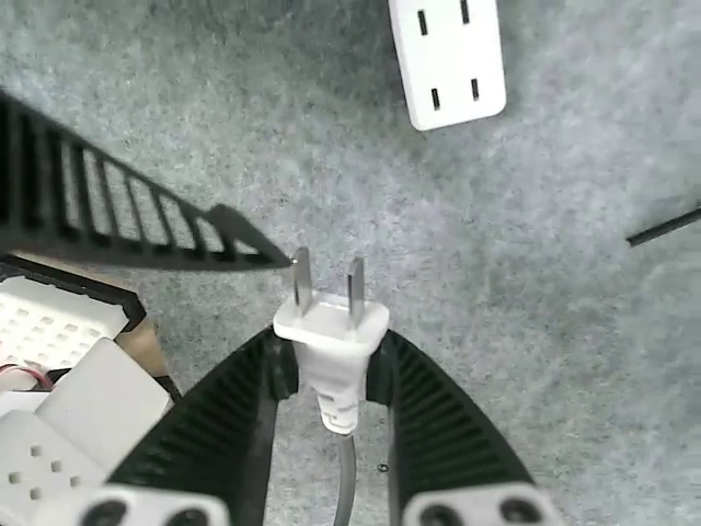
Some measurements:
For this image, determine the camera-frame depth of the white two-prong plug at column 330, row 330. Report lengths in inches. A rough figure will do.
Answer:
4 in or so.
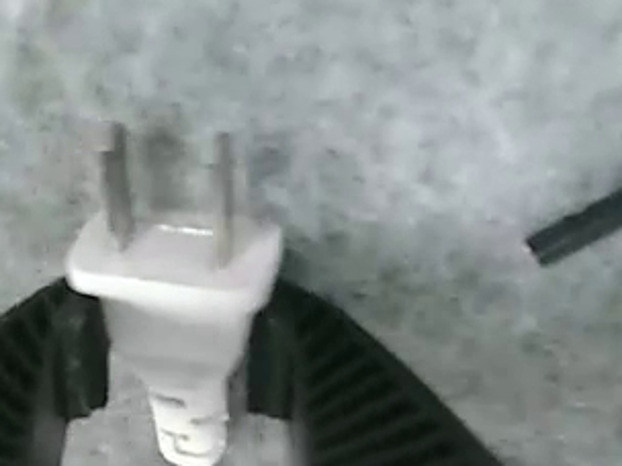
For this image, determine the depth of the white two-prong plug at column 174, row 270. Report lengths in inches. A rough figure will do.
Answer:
4 in or so.
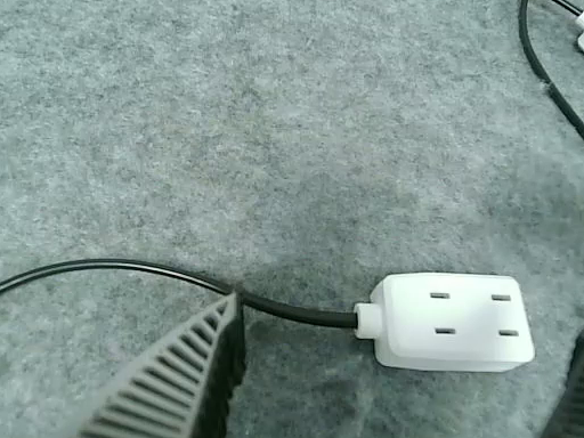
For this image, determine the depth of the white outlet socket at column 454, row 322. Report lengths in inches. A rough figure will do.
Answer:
7 in or so.
